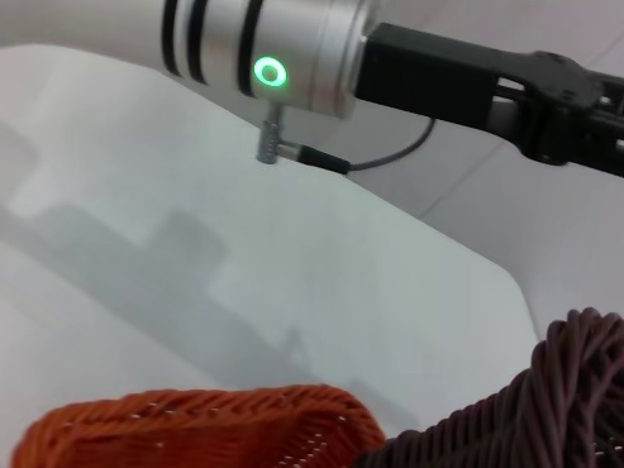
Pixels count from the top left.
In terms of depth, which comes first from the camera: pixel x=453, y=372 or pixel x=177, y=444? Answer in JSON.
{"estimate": "pixel x=177, y=444"}
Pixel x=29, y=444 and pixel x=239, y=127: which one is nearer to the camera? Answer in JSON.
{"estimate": "pixel x=29, y=444"}
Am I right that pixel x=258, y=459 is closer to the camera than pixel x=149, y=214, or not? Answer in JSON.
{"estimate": true}
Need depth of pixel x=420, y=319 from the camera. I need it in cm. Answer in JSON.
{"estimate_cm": 66.6}
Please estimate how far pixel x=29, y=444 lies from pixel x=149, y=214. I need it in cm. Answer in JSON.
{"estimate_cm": 27.8}
